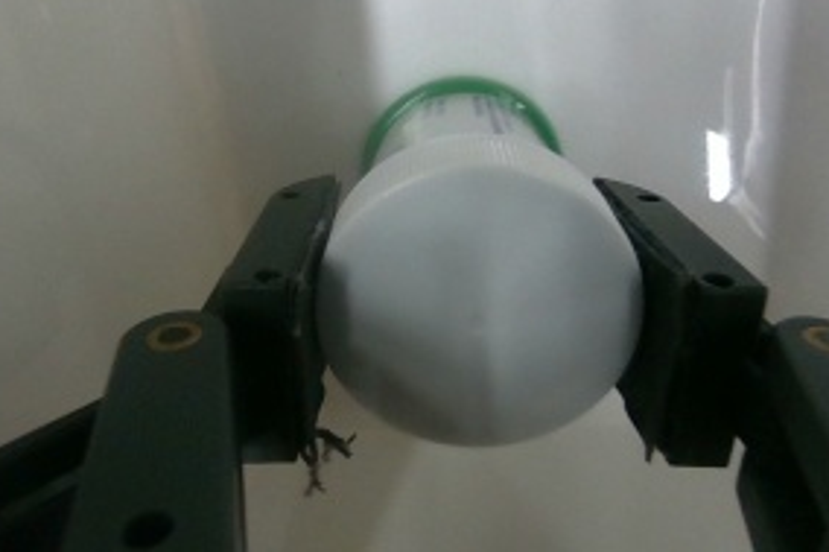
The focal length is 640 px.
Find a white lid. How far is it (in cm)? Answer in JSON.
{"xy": [480, 284], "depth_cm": 7.8}
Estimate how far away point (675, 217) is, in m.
0.089
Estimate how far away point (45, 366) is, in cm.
15.9
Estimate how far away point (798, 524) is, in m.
0.063
